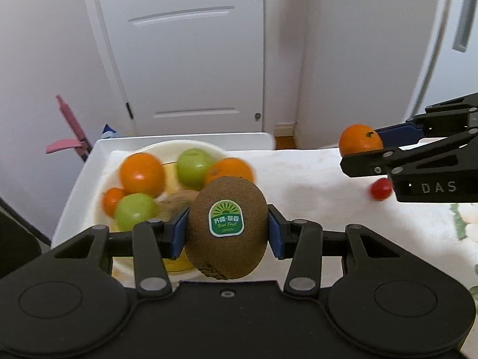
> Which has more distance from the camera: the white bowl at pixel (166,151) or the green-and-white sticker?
The white bowl.
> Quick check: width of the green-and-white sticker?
1.7 centimeters.
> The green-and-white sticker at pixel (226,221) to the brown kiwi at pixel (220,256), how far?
1.8 centimeters.
